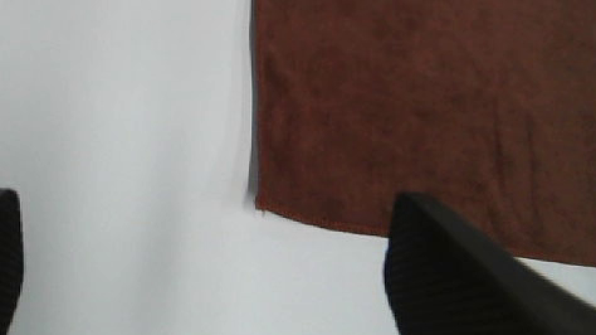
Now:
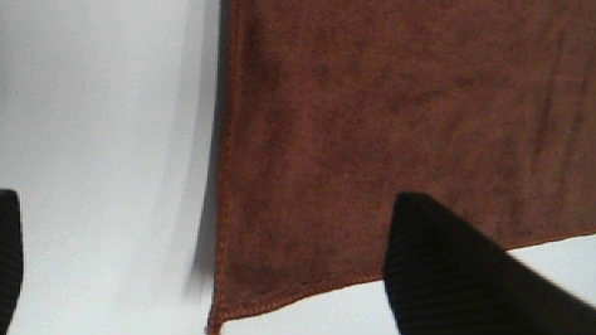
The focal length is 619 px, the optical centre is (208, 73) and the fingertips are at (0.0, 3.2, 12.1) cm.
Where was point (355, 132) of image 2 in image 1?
[343, 129]
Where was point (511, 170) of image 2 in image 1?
[480, 186]
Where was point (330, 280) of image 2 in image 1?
[341, 224]
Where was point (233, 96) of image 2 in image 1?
[262, 90]
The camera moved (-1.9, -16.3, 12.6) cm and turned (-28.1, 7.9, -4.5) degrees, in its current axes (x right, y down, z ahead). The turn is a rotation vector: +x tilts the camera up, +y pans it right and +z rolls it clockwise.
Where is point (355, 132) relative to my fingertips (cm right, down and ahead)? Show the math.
Same point in image 1: (343, 129)
Lens distortion: small
Without the rotation = (343, 129) rotated by (28.1, -7.9, 4.5) degrees = (268, -179)
Disparity in y = -179 - 132 = -311 px
Pixels from centre = -179 - 73 = -252 px
Depth = (focal length × move down - pixels from centre × move ahead) / disparity = (619 × (-16.3) - (-252) × 12.6) / (-311) = (-10089.7 - (-3175.2)) / (-311) = -6914.5 / (-311) = 22.2 cm
Right of the camera = (x - centre x) × depth / focal length = (355 - 208) × 22.2 / 619 = 5.3 cm
Down from the camera = (y - centre y) × depth / focal length = (132 - 73) × 22.2 / 619 = 2.1 cm
Offset = (right, down, depth) - fingertips = (5.3, 2.1, 22.2) - (0.0, 3.2, 12.1) = (5.3, -1.1, 10.1) cm
Between the fingers? no
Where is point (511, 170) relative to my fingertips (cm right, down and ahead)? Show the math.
Same point in image 1: (480, 186)
Lens distortion: small
Without the rotation = (480, 186) rotated by (28.1, -7.9, 4.5) degrees = (390, -106)
Disparity in y = -106 - 170 = -276 px
Pixels from centre = -106 - 73 = -179 px
Depth = (focal length × move down - pixels from centre × move ahead) / disparity = (619 × (-16.3) - (-179) × 12.6) / (-276) = (-10089.7 - (-2255.4)) / (-276) = -7834.3 / (-276) = 28.4 cm
Right of the camera ≈ 13.7 cm
Down from the camera ≈ 4.4 cm
Offset = (right, down, depth) - fingertips = (13.7, 4.4, 28.4) - (0.0, 3.2, 12.1) = (13.7, 1.2, 16.3) cm
Between the fingers? no
